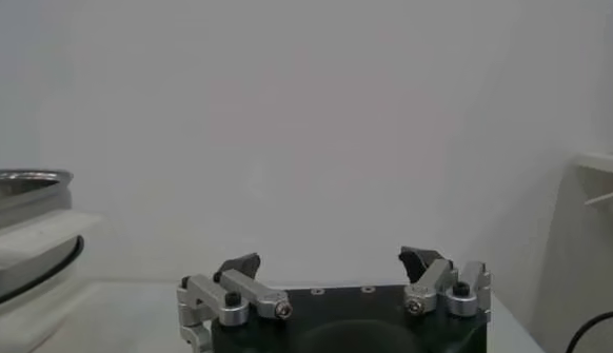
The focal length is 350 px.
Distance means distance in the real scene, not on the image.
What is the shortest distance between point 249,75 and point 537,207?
505 millimetres

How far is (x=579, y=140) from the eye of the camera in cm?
52.4

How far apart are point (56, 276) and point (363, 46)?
468 millimetres

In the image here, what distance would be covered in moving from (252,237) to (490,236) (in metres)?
0.40

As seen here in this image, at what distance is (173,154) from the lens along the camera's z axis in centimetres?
57.1

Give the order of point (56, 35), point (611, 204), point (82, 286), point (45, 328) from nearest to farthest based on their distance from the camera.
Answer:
point (45, 328) → point (82, 286) → point (611, 204) → point (56, 35)

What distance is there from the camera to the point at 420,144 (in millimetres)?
541

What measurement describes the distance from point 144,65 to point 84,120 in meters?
0.14

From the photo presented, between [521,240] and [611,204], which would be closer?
[611,204]

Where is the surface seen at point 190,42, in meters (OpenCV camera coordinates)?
(-0.179, -0.206, 0.535)

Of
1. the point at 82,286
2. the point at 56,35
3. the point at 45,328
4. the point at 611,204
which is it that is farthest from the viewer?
the point at 56,35

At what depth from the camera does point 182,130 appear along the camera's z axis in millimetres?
562

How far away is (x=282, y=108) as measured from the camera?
544 millimetres

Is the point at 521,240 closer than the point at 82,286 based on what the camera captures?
No

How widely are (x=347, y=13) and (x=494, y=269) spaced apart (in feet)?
1.56

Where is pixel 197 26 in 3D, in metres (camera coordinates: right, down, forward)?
(-0.166, -0.228, 0.530)

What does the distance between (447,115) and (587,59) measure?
0.709 ft

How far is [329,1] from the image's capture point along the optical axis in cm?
50.9

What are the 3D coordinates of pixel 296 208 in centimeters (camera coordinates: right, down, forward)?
(-1.6, 5.2, 57.4)

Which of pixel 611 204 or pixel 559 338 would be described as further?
pixel 559 338

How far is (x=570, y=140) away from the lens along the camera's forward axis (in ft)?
1.72

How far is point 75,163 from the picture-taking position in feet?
1.92

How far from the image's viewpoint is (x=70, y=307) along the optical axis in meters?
0.29
